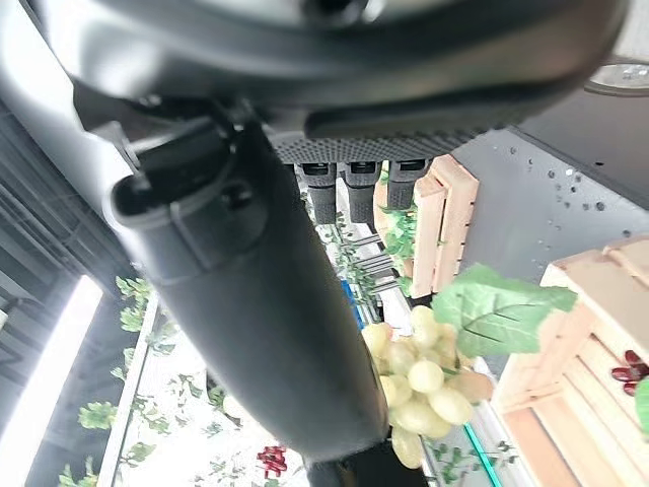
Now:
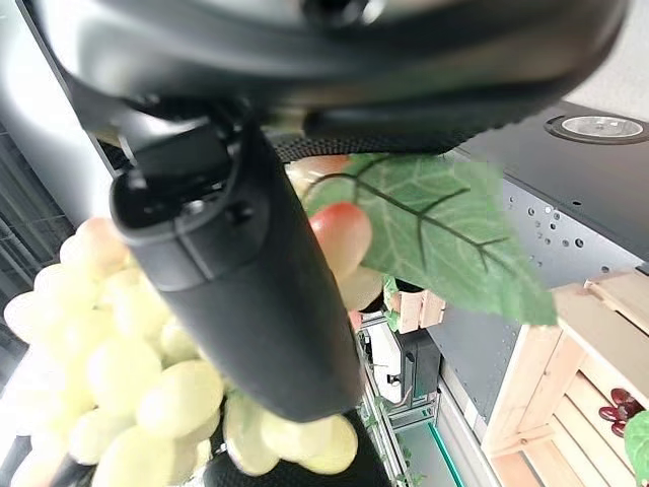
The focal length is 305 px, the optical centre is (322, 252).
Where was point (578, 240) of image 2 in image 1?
[599, 204]
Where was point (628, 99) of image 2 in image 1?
out of view
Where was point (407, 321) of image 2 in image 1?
[419, 286]
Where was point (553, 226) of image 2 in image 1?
[573, 189]
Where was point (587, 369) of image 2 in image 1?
[600, 333]
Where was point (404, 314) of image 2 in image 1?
[416, 279]
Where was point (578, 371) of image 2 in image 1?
[591, 334]
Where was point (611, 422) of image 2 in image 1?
[623, 382]
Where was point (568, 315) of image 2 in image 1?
[584, 282]
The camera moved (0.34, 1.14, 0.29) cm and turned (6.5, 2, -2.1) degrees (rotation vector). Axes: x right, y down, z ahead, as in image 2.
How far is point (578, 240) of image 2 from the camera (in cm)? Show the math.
Same point in image 1: (599, 204)
Lens distortion: small
Corrected for the turn = (599, 204) rotated by (-6.5, -2, 2.1) degrees = (579, 249)
Disparity in y = 249 - 240 = 9 px, too small to triangulate
Estimated depth ≈ 40.9 cm
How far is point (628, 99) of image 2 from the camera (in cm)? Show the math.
Same point in image 1: out of view, so can't triangulate
Estimated depth ≈ 60.9 cm
